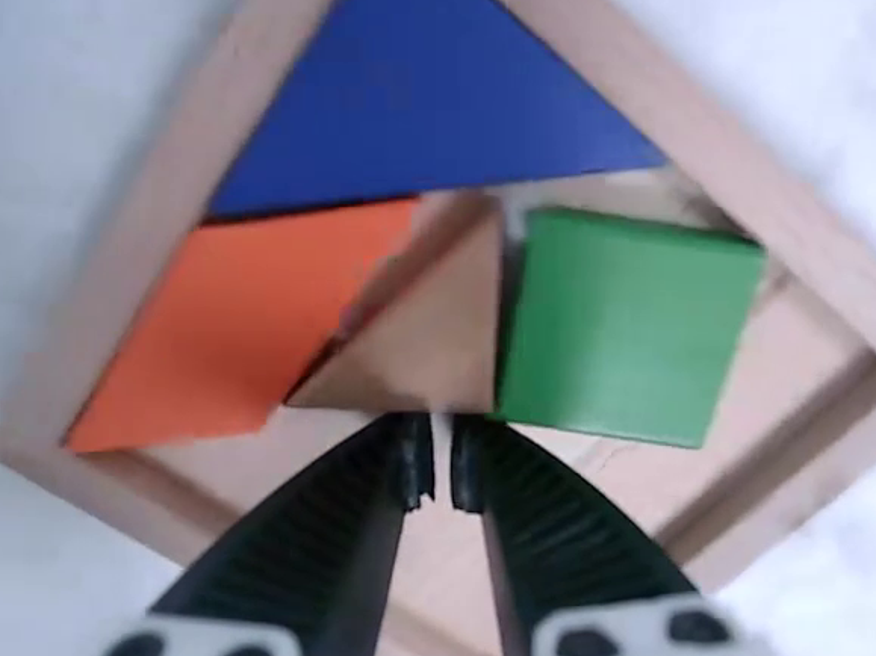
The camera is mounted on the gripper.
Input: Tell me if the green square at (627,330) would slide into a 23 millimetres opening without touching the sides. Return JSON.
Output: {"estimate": false}
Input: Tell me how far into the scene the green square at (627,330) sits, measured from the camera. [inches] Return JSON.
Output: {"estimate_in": 4.4}
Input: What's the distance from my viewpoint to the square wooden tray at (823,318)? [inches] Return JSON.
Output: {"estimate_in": 4.6}
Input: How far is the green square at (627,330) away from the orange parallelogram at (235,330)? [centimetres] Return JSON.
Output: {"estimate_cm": 6.4}
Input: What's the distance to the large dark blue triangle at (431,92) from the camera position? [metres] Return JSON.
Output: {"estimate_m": 0.097}
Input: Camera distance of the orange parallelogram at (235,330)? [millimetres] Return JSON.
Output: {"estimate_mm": 111}
